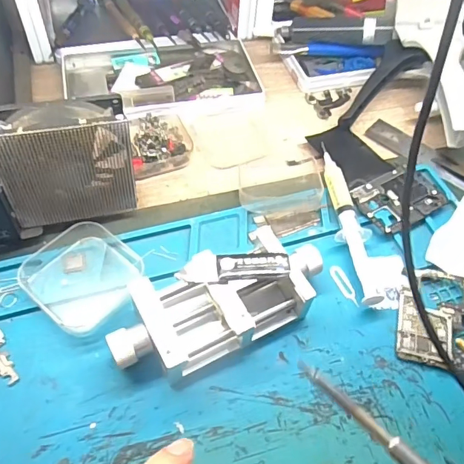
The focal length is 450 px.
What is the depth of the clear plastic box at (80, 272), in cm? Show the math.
Opposite edges: (44, 312), (120, 239)
Physical size ~ 6.7 cm
Apparent size = sqrt((120 - 44)**2 + (312 - 239)**2) = 105 px
Distance from the camera = focal length * physical size / apparent size = 450 * 6.7 / 105 = 28.7 cm
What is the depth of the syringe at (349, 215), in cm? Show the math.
Opposite edges: (323, 144), (374, 305)
Physical size ~ 12.5 cm
Apparent size = sqrt((374 - 323)**2 + (305 - 144)**2) = 169 px
Distance from the camera = focal length * physical size / apparent size = 450 * 12.5 / 169 = 33.3 cm
